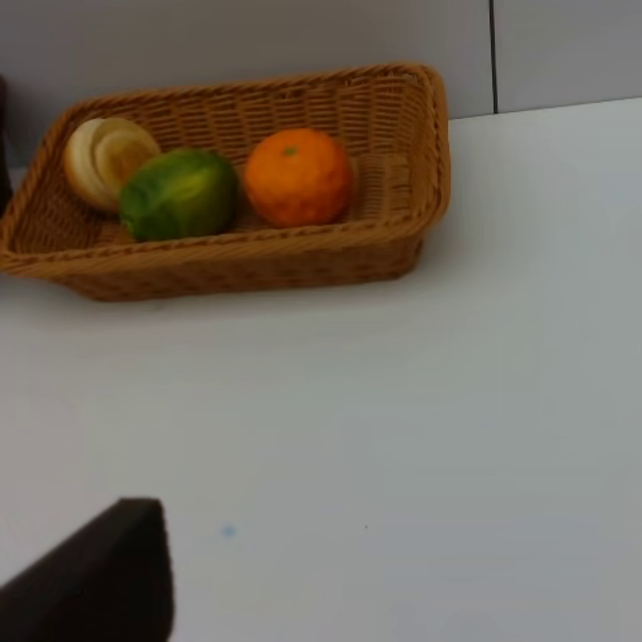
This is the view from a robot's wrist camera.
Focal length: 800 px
Seen from the camera, the light tan basket near (216, 256) lies at a depth of 47.7 centimetres.
Distance from the fingertips to the green fruit near (177, 193): 44.9 centimetres.
The fingertips would draw even with the orange near (298, 174) after a forward move of 43.5 centimetres.
The left/right gap between the gripper fingers and the orange near (298, 174) measures 8.8 centimetres left.
